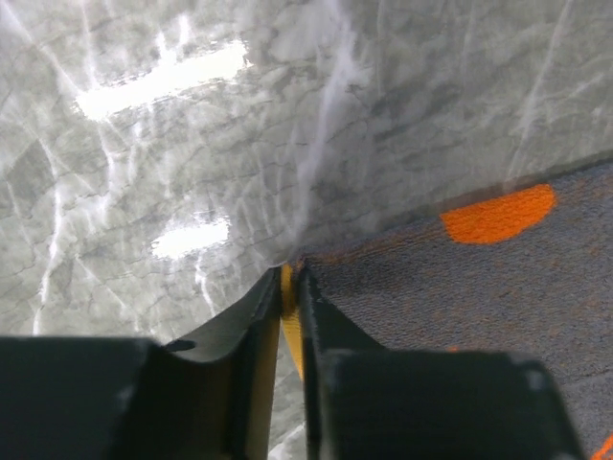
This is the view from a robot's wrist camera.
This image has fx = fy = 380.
point column 265, row 297 vs point column 283, row 209, which is further away
Point column 283, row 209
the depth at point column 216, row 19? In mm, please.
112 millimeters
At what distance from the camera does point column 497, row 27 appear? In mm, please.
117 millimeters
